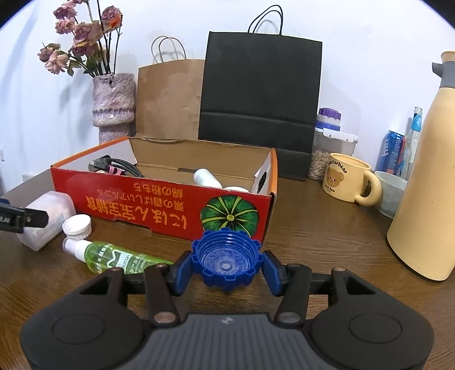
If the arm picks up objects in order from the right of the image to the left, which does it grab first, the green bottle at pixel (101, 256) or the yellow mug at pixel (348, 175)?
The yellow mug.
In a largest-first ranking, would it be wrong to place the blue lid at pixel (228, 260) behind the yellow mug at pixel (348, 175)?
No.
Would panning the wrist camera slightly left bring the green bottle at pixel (101, 256) nearer the image centre?
Yes.
Where would you grab the yellow mug at pixel (348, 175), its right or left side, to pull it out toward the nearest side edge of the image?
Right.
As a diptych made by cutting this image in two, which panel omits the white cap at pixel (76, 228), right or left?
Right.
When a scanner sweeps this picture from top to bottom, does it reach the yellow mug at pixel (348, 175) later than the blue lid at pixel (228, 260)?
No.
